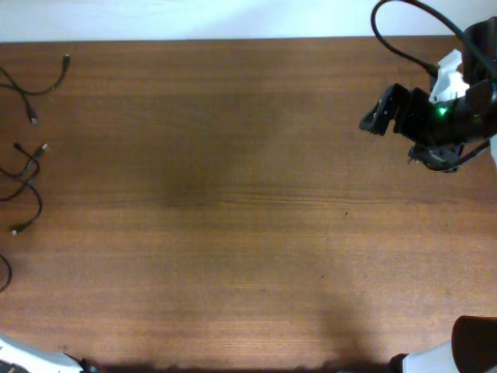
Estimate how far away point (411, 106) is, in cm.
60.0
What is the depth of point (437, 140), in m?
0.586
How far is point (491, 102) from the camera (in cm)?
45.1
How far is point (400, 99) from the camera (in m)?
0.620
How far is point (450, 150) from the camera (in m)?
0.618
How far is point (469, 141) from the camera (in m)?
0.559
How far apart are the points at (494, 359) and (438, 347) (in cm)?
17.0
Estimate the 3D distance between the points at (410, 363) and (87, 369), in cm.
46.4
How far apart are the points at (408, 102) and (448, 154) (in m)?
0.090
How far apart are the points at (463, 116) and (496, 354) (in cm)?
25.9
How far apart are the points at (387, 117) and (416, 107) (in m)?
0.037
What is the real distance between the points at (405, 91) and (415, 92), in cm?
2.1
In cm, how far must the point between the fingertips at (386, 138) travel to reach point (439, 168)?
9.1
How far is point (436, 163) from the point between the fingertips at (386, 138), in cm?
9.2
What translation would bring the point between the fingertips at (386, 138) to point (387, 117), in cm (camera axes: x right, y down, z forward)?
-3.0, -1.8, -8.9
